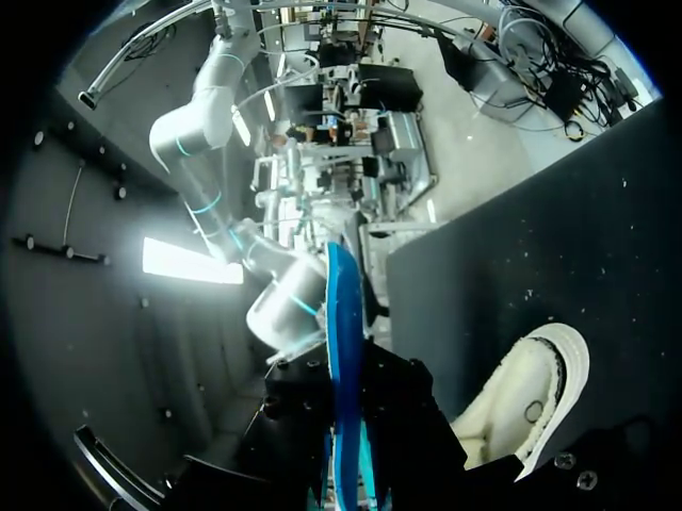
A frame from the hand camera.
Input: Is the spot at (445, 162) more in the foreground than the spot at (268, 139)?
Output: yes
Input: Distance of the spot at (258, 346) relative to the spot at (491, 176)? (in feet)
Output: roughly 19 ft
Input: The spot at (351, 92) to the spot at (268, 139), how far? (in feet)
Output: roughly 15 ft
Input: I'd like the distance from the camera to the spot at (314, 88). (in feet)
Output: roughly 5 ft
